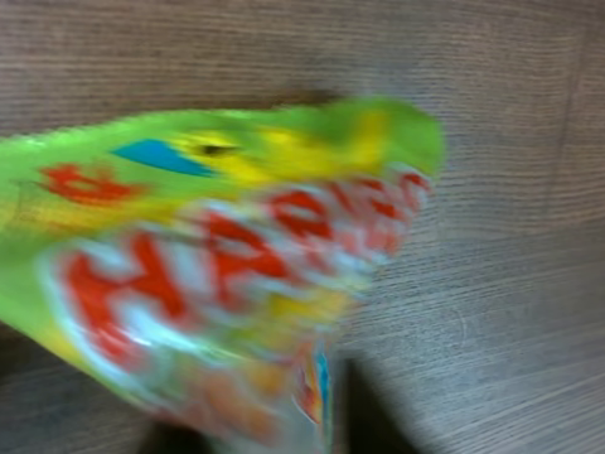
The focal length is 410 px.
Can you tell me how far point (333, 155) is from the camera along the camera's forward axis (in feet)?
0.41

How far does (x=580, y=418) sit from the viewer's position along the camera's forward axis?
0.30 m

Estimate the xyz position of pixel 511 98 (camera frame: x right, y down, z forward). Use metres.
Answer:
(0.098, -0.060, 0.194)

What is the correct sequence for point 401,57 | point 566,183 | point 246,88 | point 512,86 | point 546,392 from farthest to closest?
point 546,392, point 566,183, point 512,86, point 401,57, point 246,88

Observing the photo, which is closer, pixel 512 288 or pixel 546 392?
pixel 512 288

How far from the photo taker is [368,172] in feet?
0.41

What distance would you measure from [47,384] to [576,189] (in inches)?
10.67

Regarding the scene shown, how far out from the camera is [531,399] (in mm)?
266

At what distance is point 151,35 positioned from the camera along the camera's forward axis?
0.423 ft

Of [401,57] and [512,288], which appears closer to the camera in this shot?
[401,57]

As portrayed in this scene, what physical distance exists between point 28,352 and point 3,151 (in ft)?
0.23

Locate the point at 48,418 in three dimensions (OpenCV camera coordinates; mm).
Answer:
(-94, 71, 147)

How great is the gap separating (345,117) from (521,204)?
0.14 metres

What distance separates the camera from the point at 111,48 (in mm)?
125

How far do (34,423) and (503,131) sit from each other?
0.23m

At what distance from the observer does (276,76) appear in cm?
14.8

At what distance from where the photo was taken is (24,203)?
117 millimetres

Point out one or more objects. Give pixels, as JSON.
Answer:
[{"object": "bag", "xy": [204, 254]}]
